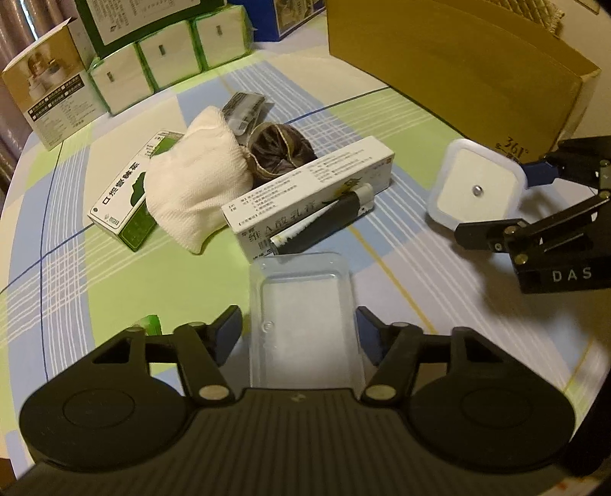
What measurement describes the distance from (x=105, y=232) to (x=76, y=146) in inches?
9.34

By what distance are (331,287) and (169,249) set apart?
0.129 m

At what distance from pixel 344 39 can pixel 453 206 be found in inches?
11.63

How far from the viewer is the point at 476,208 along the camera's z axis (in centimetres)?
16.4

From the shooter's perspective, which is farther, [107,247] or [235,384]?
[107,247]

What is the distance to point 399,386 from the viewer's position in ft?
0.201

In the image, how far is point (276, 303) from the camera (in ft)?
0.590

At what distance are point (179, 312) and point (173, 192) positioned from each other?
3.35 inches

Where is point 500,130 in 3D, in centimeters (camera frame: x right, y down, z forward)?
(19.0, -10.5, 20.3)

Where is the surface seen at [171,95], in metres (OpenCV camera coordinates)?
(-0.183, -0.213, 0.345)

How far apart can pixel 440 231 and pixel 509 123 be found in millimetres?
131

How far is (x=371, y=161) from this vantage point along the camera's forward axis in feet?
0.617

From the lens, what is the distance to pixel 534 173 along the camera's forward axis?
0.497ft

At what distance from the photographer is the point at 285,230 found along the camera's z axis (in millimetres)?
184

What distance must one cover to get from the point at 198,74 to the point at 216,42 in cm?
5.9

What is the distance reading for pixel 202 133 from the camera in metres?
0.197

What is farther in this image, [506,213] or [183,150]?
[183,150]

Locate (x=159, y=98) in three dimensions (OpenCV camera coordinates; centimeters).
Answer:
(-20.6, -21.4, 34.8)

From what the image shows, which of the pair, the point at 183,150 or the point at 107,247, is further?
the point at 107,247

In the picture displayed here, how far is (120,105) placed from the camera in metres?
0.337

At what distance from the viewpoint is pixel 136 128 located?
31.2cm
